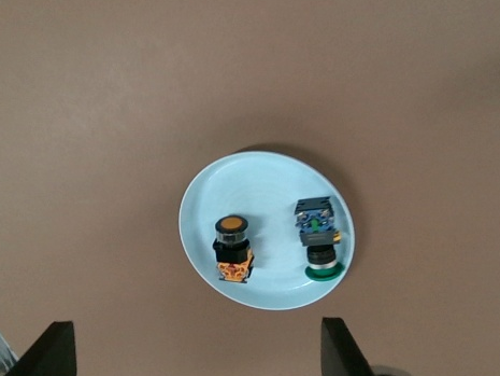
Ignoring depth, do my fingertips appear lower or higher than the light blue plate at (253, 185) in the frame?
Lower

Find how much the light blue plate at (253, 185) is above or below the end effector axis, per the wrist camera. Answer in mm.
Up: 21 mm

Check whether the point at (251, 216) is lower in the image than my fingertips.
No

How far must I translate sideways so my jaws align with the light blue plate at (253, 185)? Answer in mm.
Right: 37 mm

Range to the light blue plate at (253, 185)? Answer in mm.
~437 mm

